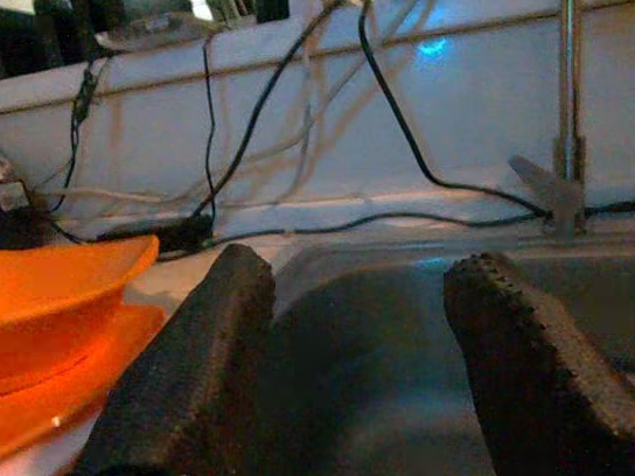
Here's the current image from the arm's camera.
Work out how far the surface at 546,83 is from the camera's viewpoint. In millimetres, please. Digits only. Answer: 453
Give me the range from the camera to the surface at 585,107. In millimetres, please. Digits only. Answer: 450
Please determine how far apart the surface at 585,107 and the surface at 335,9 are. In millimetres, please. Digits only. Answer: 271
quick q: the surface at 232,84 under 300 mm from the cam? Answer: no
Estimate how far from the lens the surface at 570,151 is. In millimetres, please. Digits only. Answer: 418
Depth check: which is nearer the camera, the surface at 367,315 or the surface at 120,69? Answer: surface at 367,315
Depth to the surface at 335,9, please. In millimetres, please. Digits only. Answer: 472
